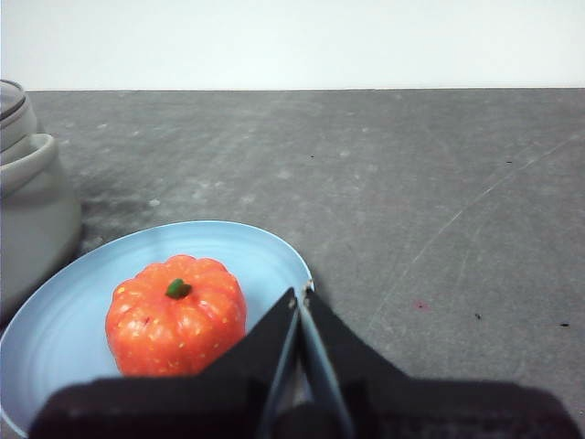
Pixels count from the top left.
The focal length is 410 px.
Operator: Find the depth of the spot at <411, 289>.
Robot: 0.304 m
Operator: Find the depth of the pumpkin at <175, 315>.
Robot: 0.223 m
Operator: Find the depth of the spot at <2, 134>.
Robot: 0.269 m
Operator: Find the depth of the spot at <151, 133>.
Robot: 0.619 m
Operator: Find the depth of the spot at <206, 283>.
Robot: 0.241 m
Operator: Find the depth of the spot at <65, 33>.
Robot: 0.812 m
